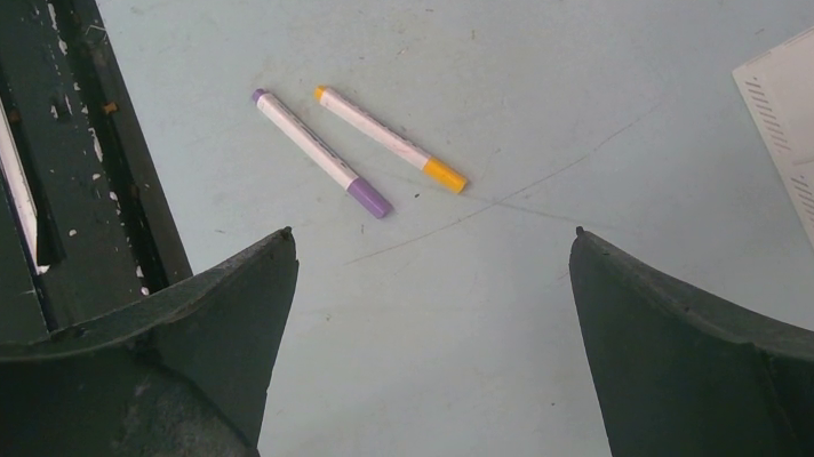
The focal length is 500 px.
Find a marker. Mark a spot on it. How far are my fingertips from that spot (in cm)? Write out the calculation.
Where the fingertips would meet: at (432, 240), depth ≈ 14.9 cm
Marker: at (273, 109), depth ≈ 33.5 cm
Ahead = object depth - fingertip depth = 33.5 - 14.9 = 18.6 cm
Right of the fingertips ≈ -11.0 cm
Down from the fingertips ≈ -6.8 cm
Total distance = √(ahead² + right² + down²) = √(18.6² + (-11.0)² + (-6.8)²) = 22.7 cm
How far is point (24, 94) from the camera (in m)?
0.328
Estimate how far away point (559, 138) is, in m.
0.363
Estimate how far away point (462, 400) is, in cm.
33.0
